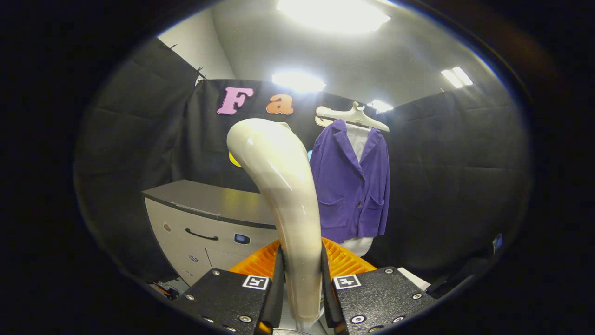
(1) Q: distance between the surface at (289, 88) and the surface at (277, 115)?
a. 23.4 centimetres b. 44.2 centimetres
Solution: a.
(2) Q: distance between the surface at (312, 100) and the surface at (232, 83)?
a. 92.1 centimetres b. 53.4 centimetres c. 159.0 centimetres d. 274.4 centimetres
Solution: b.
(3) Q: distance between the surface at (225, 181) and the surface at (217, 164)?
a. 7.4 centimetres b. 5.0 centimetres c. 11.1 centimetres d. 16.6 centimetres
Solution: c.
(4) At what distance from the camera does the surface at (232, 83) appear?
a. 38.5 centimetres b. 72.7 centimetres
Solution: b.
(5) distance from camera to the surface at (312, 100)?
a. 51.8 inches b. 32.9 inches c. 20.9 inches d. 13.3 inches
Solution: b.
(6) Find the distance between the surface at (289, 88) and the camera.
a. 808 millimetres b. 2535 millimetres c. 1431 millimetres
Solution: a.
